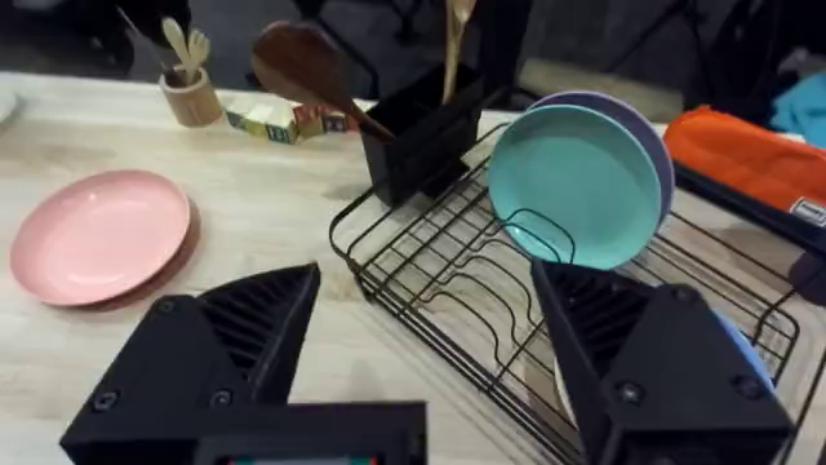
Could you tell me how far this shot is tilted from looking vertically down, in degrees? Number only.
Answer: 35
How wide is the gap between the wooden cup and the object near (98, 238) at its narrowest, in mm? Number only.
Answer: 98
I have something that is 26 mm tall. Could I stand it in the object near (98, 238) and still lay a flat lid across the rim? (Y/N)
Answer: N
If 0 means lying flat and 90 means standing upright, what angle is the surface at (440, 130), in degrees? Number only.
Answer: 80
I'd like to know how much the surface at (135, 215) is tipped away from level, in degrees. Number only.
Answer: 1
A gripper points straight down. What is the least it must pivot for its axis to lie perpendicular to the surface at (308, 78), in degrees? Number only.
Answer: 82
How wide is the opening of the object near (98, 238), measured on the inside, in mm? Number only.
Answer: 162
